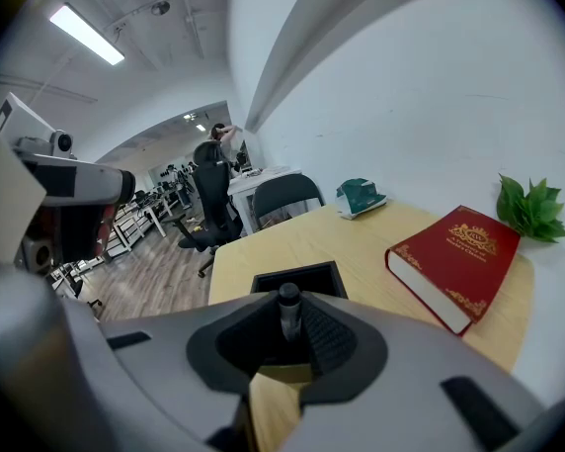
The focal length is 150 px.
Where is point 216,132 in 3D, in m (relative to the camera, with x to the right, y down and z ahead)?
(-1.039, -1.453, 1.991)

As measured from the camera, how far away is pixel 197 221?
332.3 cm

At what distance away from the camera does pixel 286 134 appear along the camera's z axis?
1173mm

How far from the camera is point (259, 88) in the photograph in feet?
3.089

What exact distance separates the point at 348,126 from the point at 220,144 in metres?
1.013

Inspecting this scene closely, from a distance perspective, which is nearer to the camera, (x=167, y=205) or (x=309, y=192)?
(x=309, y=192)

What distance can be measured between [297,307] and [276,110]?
156.3 centimetres

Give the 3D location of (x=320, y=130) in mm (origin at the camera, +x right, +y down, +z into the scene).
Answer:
(205, -523, 711)

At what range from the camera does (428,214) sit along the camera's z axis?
1.070 feet

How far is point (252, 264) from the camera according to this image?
373 millimetres

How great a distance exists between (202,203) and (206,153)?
0.390 metres

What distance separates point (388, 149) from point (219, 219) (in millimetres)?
1300

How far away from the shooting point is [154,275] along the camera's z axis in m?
1.784

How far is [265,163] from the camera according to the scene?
2631 mm

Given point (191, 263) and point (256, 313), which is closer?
point (256, 313)

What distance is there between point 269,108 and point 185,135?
4.106 meters

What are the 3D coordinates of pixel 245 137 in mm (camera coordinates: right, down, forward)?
(-796, -1847, 2823)

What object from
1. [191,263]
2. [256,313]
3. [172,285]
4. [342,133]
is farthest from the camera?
[191,263]

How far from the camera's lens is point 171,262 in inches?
77.74

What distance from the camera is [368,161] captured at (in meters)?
0.503

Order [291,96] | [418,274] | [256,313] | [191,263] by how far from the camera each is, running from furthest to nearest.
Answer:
1. [191,263]
2. [291,96]
3. [418,274]
4. [256,313]

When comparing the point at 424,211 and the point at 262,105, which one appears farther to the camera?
the point at 262,105

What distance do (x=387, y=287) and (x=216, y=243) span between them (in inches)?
55.39
